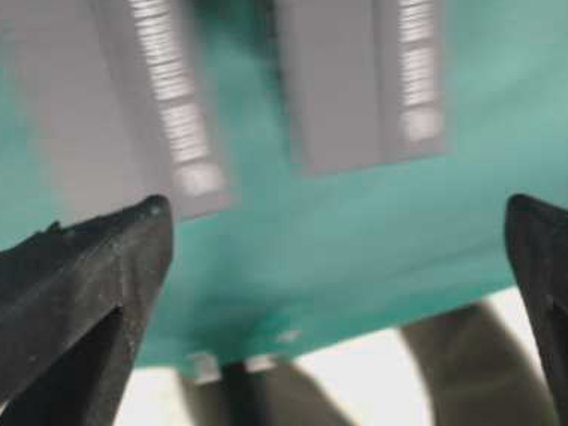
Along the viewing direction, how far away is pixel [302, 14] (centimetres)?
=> ~28.6 centimetres
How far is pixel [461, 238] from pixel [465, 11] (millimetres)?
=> ~119 millimetres
